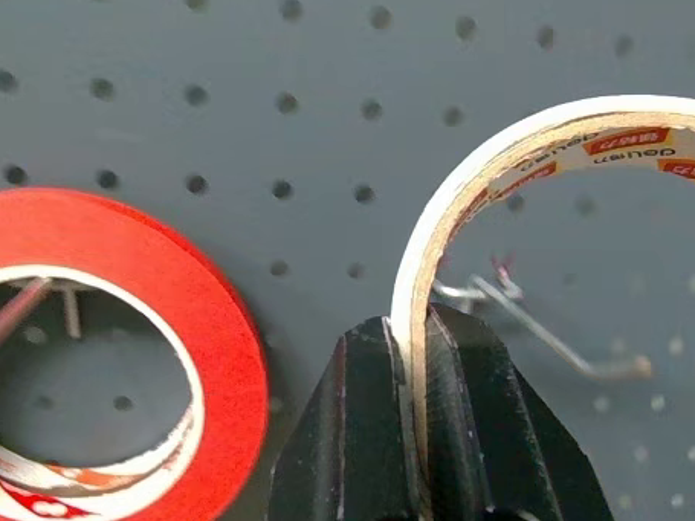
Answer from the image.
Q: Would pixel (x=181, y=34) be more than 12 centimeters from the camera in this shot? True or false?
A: true
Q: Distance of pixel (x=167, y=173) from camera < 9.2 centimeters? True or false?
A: false
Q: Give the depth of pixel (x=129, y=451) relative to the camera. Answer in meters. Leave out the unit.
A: 0.185
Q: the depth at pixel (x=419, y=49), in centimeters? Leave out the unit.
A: 17.0
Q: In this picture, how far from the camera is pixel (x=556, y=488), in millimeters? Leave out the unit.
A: 61
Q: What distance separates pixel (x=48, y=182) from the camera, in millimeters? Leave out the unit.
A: 166
